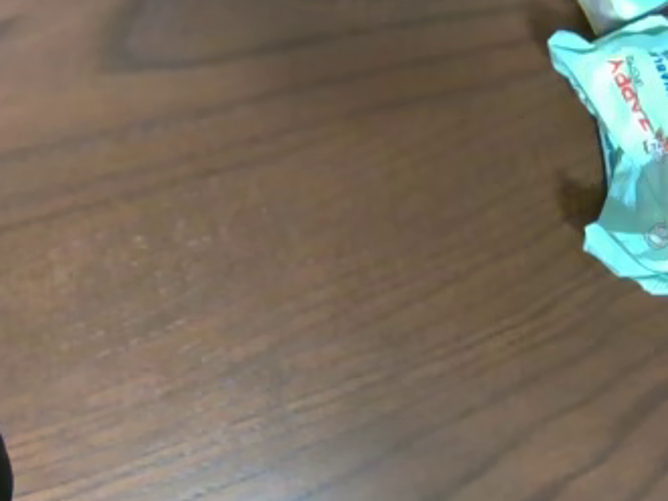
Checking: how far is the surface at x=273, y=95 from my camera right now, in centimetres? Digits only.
28.7

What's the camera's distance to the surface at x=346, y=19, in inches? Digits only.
11.4

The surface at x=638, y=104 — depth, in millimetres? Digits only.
255

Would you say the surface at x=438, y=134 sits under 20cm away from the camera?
No

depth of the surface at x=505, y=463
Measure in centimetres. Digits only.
28.0

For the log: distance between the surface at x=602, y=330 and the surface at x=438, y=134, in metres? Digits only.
0.110

